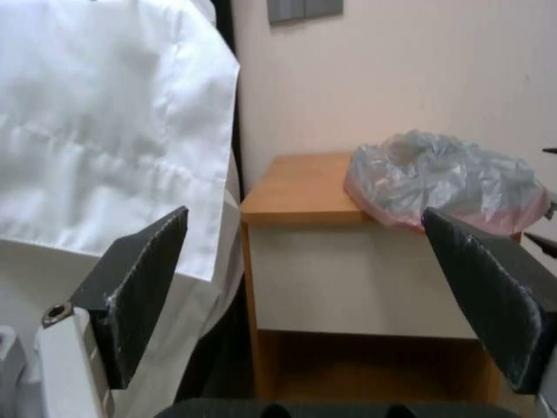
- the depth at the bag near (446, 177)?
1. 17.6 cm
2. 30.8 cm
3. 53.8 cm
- 2. 30.8 cm
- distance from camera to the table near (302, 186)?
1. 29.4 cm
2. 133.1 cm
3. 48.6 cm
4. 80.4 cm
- 3. 48.6 cm
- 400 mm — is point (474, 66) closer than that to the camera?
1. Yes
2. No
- 2. No
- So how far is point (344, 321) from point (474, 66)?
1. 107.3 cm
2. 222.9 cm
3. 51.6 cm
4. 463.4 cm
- 3. 51.6 cm
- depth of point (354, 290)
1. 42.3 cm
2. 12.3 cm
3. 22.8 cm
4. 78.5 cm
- 1. 42.3 cm
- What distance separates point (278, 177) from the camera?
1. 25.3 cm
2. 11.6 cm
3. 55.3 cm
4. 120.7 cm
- 3. 55.3 cm
